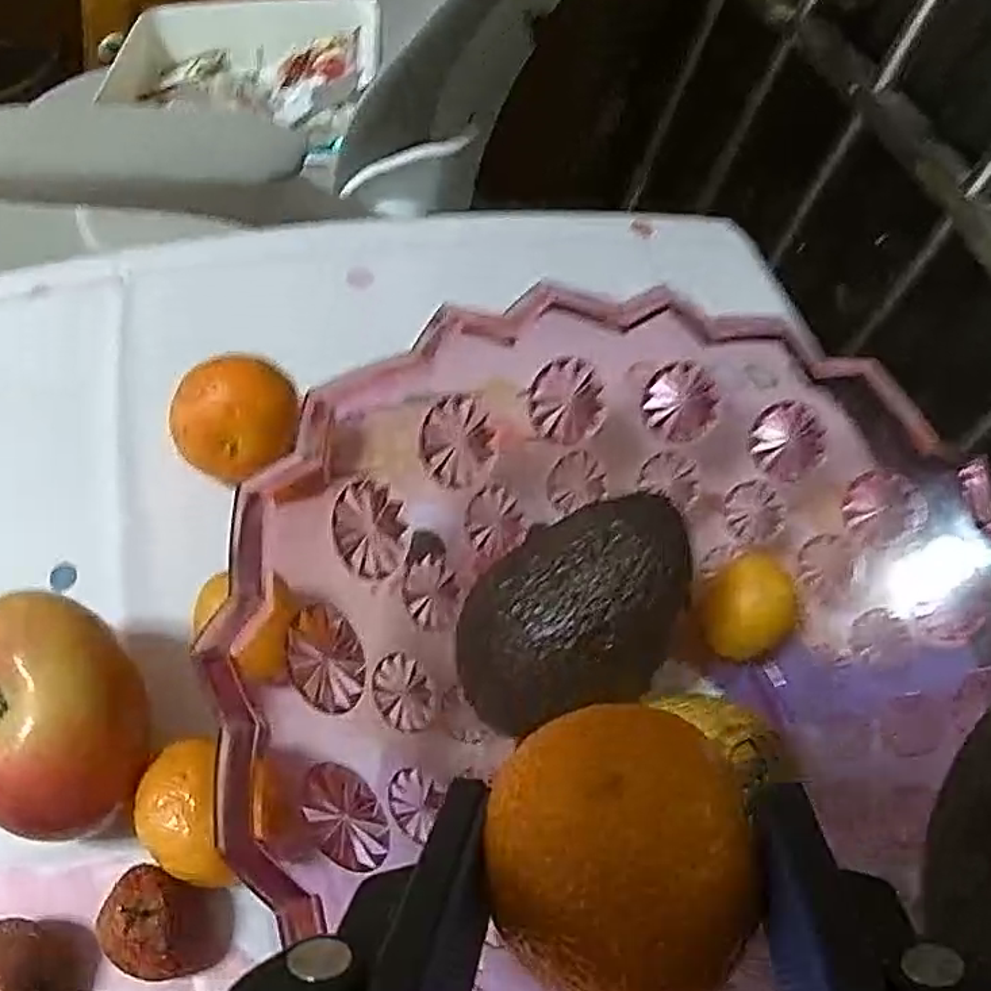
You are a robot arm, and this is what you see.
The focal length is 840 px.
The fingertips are 13cm off the table.
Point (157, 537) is 0cm above the table.
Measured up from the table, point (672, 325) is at 6cm.
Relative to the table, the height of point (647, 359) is 5cm.
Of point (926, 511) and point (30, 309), point (926, 511) is higher.
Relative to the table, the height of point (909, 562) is 4cm.
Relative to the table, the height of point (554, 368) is 5cm.
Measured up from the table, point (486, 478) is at 3cm.
